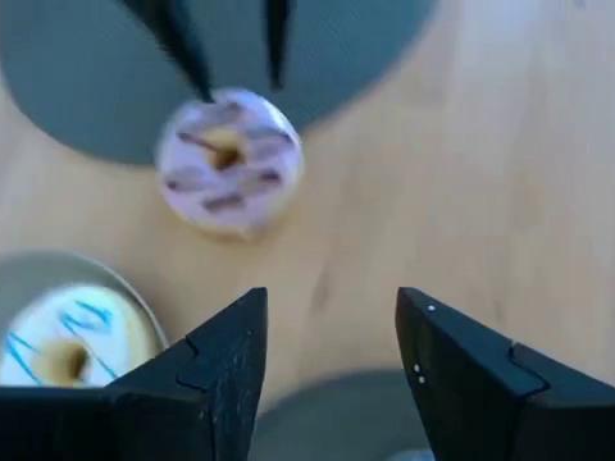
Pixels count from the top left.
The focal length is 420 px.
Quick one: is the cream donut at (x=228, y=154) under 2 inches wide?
no

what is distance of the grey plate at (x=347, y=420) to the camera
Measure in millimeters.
222 millimeters

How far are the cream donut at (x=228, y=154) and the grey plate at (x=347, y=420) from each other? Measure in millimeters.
164 millimeters

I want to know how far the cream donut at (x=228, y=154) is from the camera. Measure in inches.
9.7 inches

